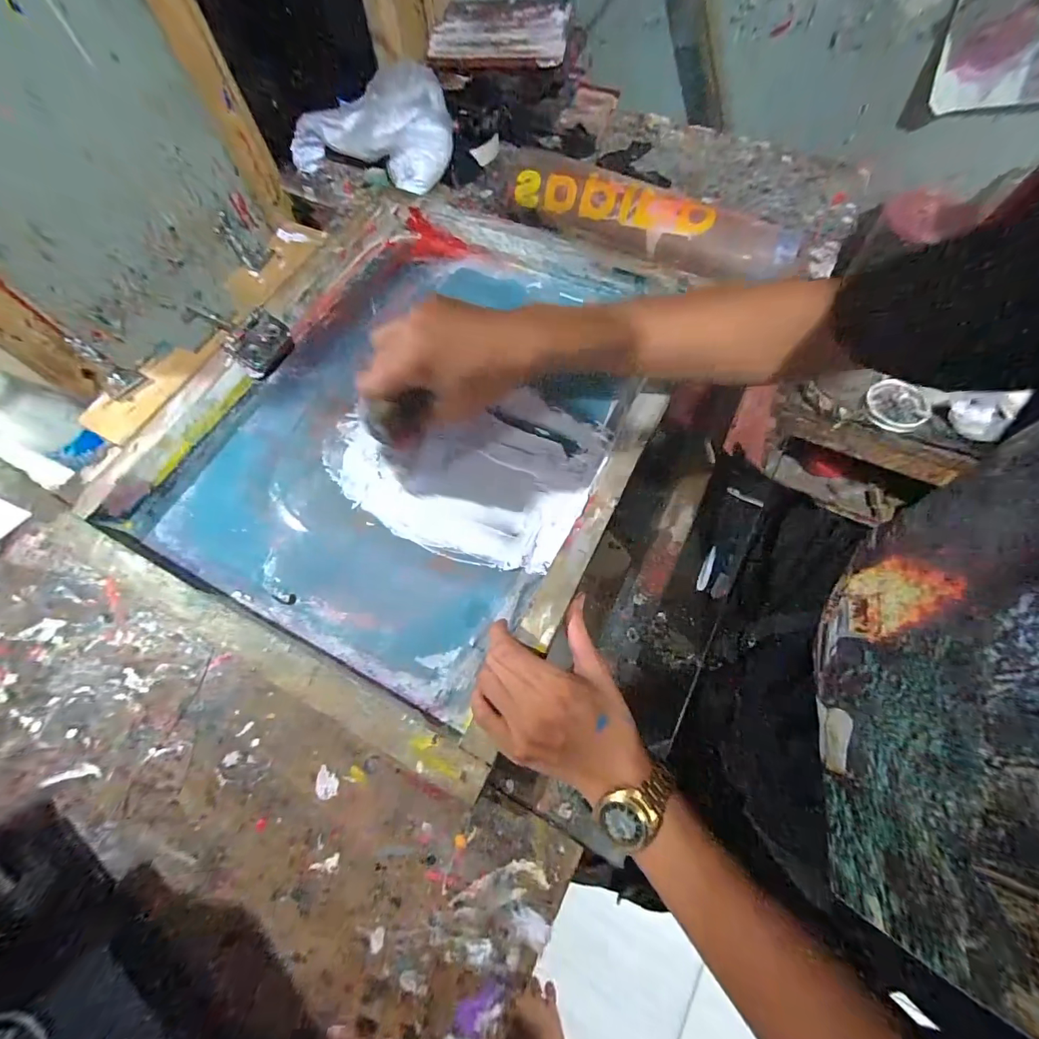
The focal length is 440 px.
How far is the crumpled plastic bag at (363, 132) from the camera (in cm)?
61.1
